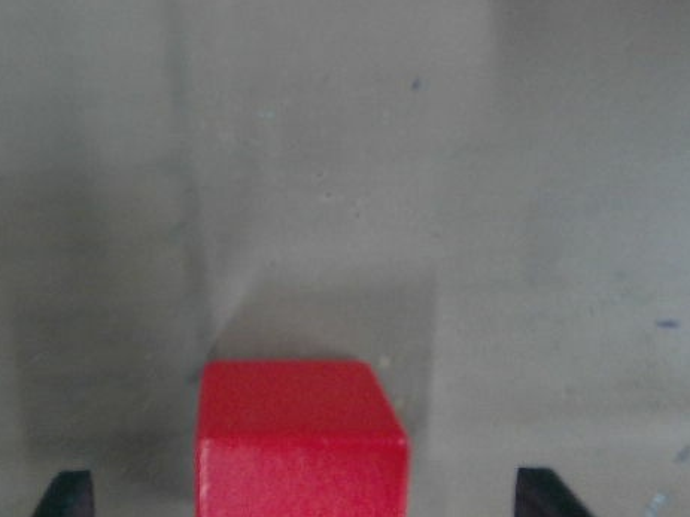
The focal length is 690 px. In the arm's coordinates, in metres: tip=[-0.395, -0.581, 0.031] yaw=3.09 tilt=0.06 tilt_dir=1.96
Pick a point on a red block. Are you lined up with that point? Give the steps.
Red block: pixel (303, 450)
Where the gripper would land: (309, 484)
Offset right in the picture ≈ -0.001 m
Offset up in the picture ≈ 0.009 m
Picture right, in the arm's axes = (cos(yaw), sin(yaw)) = (cos(3.09), sin(3.09)) = (-0.999, 0.052)
Picture up, in the arm's axes = (-sin(yaw), cos(yaw)) = (-0.052, -0.999)
Move = offset right × picture right + offset up × picture up = -0.001 × (-0.999, 0.052) + 0.009 × (-0.052, -0.999) = (0.001, -0.009) m
Goal = tip + move = (-0.395, -0.581) + (0.001, -0.009) = (-0.394, -0.590) m
Length of the move = √(0.001² + (-0.009)²) = 0.009 m
Lined up (within 0.02 m)? 0.009 < 0.02, so yes
